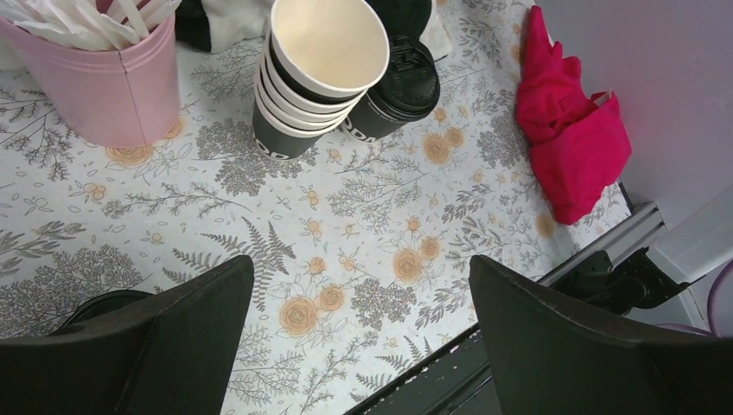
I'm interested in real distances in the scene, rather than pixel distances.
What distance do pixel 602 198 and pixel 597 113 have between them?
149 millimetres

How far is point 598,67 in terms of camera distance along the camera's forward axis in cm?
71.2

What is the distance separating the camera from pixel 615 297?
1.586ft

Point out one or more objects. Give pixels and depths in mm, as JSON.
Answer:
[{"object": "crumpled red cloth", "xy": [570, 138], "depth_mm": 598}, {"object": "pink holder", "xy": [112, 82], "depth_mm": 252}, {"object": "flowered tablecloth", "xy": [372, 199], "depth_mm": 460}, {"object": "takeout coffee", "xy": [399, 82], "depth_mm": 368}]

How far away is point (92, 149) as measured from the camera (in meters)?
0.34

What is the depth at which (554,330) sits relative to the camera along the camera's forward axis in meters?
0.08

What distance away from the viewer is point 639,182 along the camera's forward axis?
2.418ft

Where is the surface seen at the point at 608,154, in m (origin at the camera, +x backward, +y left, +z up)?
(-0.628, -0.410, 0.097)

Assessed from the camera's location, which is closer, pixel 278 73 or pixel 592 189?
pixel 278 73

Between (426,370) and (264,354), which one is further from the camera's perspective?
(426,370)

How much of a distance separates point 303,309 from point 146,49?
27.2cm

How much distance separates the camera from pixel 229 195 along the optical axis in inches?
15.31

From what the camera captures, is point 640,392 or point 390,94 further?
point 390,94

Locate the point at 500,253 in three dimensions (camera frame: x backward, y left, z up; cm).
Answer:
(-53.0, -18.8, -6.0)

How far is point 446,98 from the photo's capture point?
0.55 m

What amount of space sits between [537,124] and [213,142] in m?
0.48

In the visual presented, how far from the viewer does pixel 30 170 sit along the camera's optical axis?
32.2cm

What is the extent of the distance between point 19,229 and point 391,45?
369 millimetres
